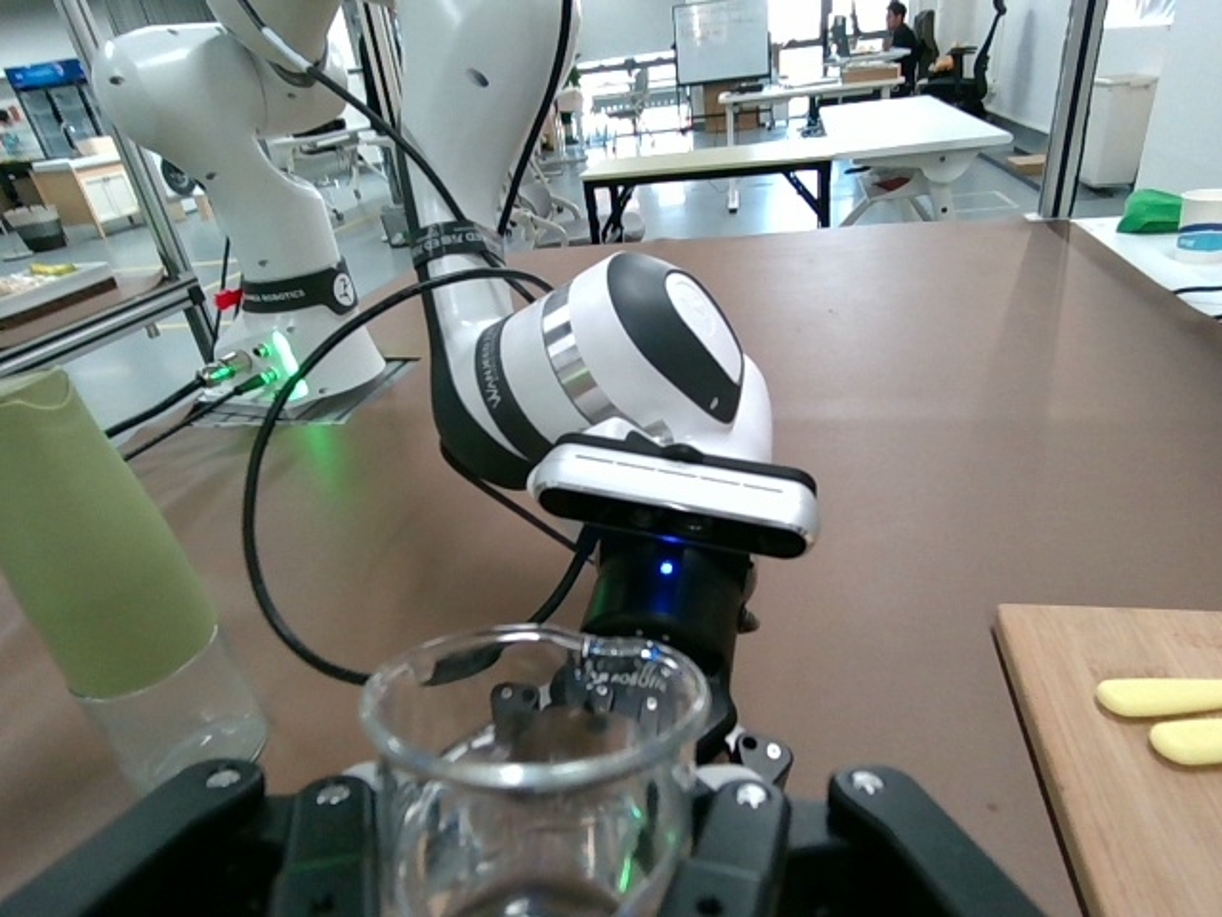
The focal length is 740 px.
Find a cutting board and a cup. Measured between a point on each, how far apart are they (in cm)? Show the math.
Cutting board: pixel (1138, 816), depth ≈ 31.7 cm
Cup: pixel (537, 746), depth ≈ 13.6 cm
Offset in the image plane ≈ 26.1 cm
Depth offset = 31.7 − 13.6 = 18.1 cm
Total distance = √(offset in the image plane² + depth offset²) = √(26.1² + 18.1²) = 31.8 cm
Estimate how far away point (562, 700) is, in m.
0.139
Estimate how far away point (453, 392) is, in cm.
41.4
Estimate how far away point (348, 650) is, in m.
0.495
